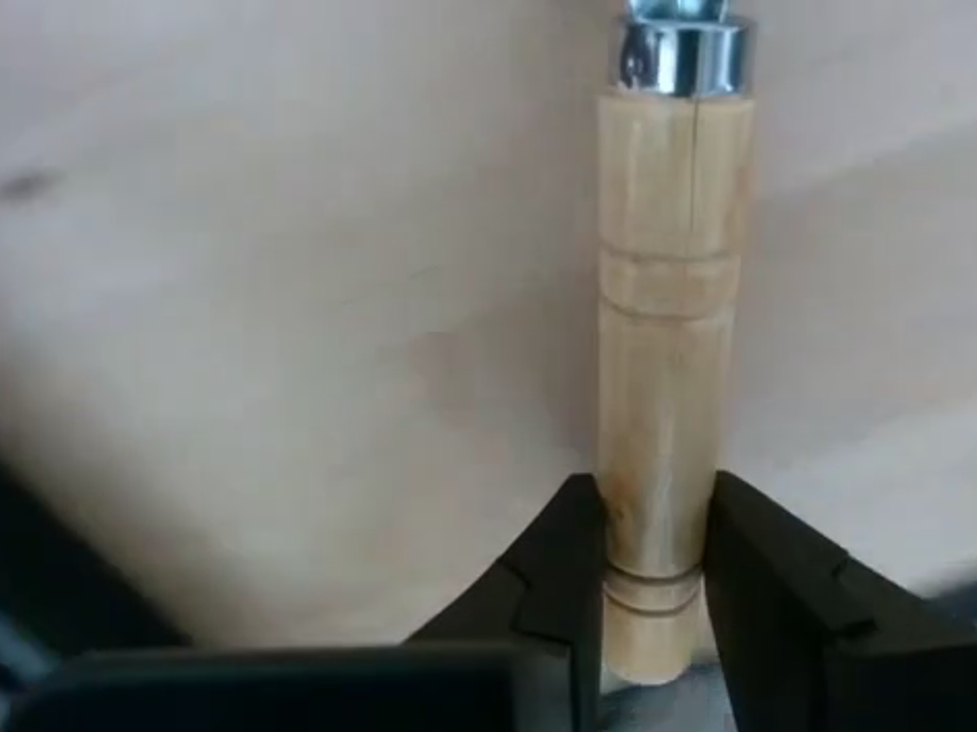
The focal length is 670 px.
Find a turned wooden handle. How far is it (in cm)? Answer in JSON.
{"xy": [673, 142], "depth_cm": 7.0}
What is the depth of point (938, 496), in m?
0.12
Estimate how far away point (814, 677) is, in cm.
6.0
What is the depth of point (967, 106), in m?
0.09
